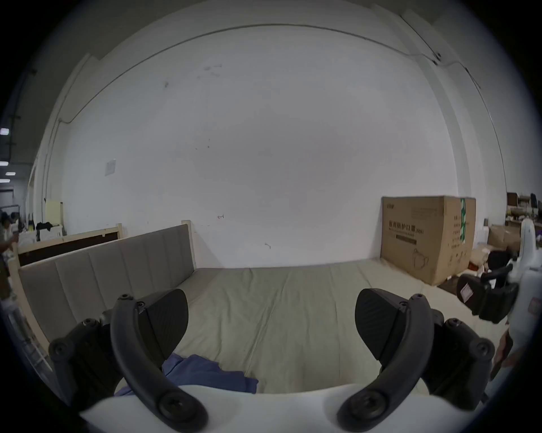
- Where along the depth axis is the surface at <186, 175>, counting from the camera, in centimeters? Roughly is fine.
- 111 cm.
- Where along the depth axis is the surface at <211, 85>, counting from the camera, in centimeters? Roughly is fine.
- 104 cm.
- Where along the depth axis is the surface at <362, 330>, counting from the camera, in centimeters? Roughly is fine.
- 7 cm.
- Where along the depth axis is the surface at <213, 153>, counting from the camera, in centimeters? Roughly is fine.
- 109 cm.
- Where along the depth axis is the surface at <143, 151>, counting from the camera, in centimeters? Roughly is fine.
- 110 cm.
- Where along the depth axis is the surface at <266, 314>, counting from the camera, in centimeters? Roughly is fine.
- 59 cm.
